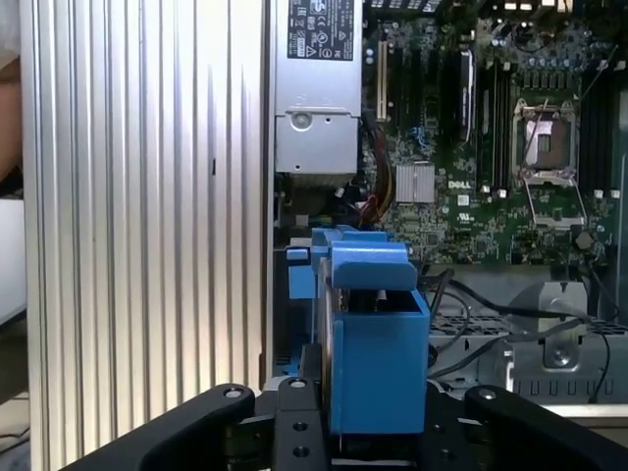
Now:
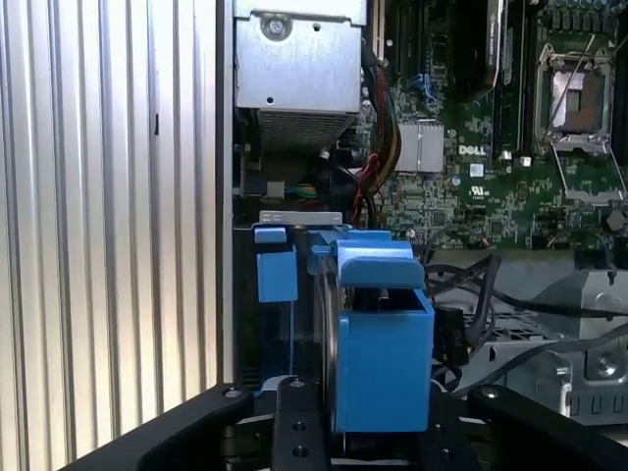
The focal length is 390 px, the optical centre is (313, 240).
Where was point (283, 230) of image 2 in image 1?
[305, 250]
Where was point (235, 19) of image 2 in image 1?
[276, 116]
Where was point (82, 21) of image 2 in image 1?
[162, 94]
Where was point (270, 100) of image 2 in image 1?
[297, 167]
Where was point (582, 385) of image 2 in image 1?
[541, 371]
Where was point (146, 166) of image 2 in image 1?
[206, 199]
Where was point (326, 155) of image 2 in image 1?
[340, 192]
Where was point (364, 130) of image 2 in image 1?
[372, 171]
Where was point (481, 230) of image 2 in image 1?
[468, 248]
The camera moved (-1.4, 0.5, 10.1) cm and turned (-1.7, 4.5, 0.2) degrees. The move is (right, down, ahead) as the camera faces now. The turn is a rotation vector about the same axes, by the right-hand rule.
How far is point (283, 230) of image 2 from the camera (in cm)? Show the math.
Match in image 1: (305, 250)
Lens distortion: small
With the camera's turn undone = (305, 250) rotated by (1.7, -4.5, -0.2) degrees = (274, 239)
Shift in x = 274 - 283 = -9 px, too small to triangulate
Estimated depth: about 20.4 cm
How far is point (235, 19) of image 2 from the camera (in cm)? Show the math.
Match in image 1: (276, 116)
Lens distortion: small
With the camera's turn undone = (276, 116) rotated by (1.7, -4.5, -0.2) degrees = (244, 102)
Shift in y = 102 - 19 = 83 px
Pixels from centre = 102 - 240 = -138 px
Depth = (focal length * move down - pixels from centre * move ahead) / shift = (390 * 0.5 - (-138) * 10.1) / 83 = (195 - (-1393.8)) / 83 = 1588.8 / 83 = 19.1 cm
